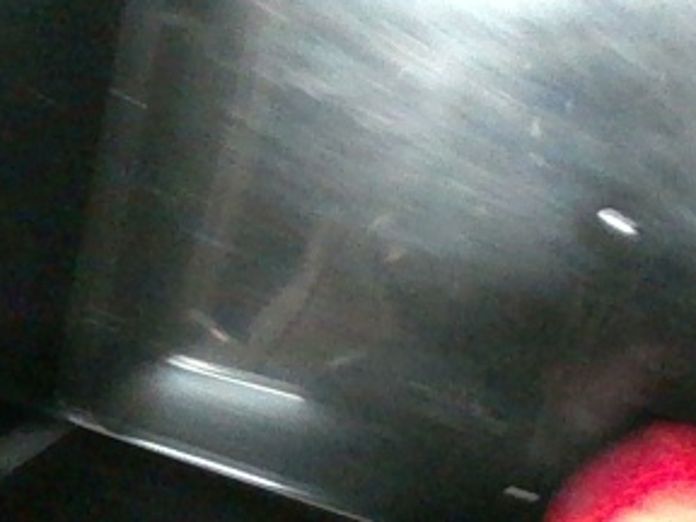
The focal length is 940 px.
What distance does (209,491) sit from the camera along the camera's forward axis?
0.966 feet

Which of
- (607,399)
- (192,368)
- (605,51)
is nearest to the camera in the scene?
(605,51)

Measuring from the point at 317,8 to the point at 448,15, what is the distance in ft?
0.120

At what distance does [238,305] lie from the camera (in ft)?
0.947

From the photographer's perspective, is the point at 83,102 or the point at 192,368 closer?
the point at 83,102

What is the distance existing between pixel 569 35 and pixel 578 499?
12.6 centimetres

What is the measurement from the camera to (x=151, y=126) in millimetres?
282

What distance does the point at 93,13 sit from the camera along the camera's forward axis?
26.5cm

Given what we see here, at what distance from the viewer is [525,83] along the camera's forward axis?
0.255 meters

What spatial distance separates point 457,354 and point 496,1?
100 millimetres

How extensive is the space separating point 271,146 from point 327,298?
0.157 feet

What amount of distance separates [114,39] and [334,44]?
0.065 meters

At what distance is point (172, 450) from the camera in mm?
306

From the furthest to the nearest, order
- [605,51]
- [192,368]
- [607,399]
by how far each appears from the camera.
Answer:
[192,368] > [607,399] > [605,51]

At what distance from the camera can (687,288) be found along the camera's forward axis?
0.257 meters

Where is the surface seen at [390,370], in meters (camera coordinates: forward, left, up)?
(0.282, -0.013, -0.033)

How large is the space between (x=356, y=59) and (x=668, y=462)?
138 mm

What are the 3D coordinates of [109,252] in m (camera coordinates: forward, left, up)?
(0.294, 0.073, 0.002)

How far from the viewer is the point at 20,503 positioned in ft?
0.894

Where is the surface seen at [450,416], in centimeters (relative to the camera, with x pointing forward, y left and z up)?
(28.1, -3.1, -4.7)

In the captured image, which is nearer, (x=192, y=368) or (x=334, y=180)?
(x=334, y=180)

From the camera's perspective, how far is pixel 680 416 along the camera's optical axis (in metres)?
0.265
